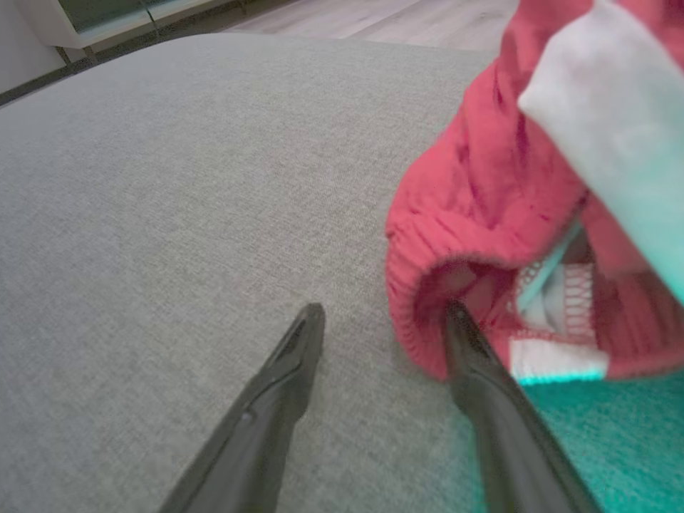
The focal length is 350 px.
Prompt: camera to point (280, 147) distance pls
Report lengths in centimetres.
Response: About 19.7cm from the camera.

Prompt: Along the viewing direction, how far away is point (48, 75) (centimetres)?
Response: Close to 174.3cm.

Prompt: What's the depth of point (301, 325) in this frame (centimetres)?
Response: Roughly 9.8cm from the viewpoint.

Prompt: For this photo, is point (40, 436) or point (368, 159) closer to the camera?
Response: Going with point (40, 436).

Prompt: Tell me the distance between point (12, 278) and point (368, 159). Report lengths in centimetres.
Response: Estimated: 17.6cm.

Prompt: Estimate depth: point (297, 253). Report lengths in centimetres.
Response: Its depth is about 13.7cm.

